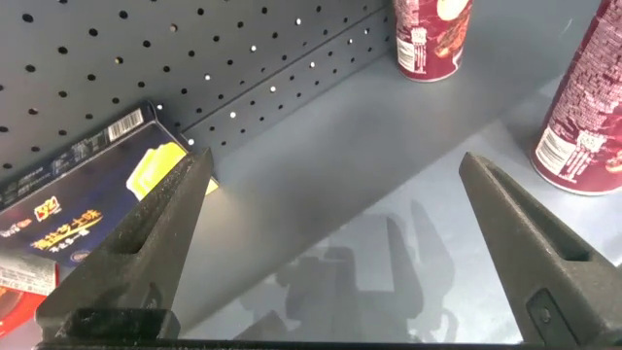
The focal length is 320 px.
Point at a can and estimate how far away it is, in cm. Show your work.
Position in the image: (432, 19)
Endpoints: (397, 40), (464, 40)
Size in pixels = 464 - 397 = 67 px
Actual size ≈ 6.5 cm
Distance from the camera = focal length * actual size / size in pixels = 320 * 6.5 / 67 = 31.0 cm
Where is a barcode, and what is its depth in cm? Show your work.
Position in the image: (132, 120)
Endpoints: (109, 135), (141, 114)
Size in pixels = sqrt((141 - 109)^2 + (135 - 114)^2) = 38 px
Actual size ≈ 3.1 cm
Distance from the camera = focal length * actual size / size in pixels = 320 * 3.1 / 38 = 26.1 cm
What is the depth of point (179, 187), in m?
0.098
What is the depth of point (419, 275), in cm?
24.2
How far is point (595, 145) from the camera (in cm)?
20.8
